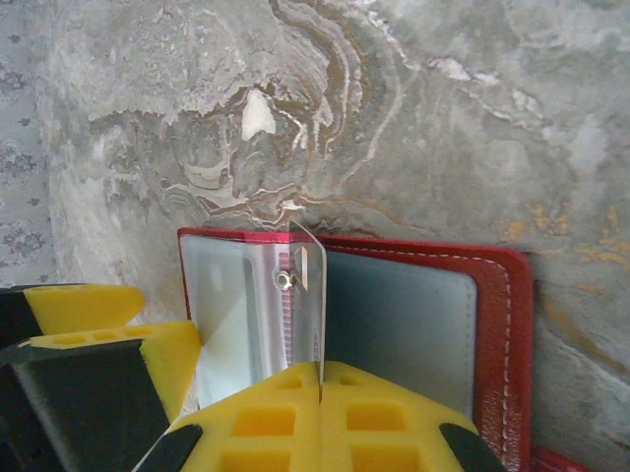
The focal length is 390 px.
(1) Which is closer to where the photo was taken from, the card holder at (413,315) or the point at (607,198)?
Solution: The nearer one is the point at (607,198).
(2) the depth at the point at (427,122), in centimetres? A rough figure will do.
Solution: The depth is 9 cm.
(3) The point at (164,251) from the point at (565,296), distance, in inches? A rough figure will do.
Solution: Looks like 8 in.
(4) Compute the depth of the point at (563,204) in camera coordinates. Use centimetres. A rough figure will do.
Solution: 7 cm.
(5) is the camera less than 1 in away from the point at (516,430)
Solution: no
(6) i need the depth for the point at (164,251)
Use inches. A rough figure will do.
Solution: Estimated at 9 in.
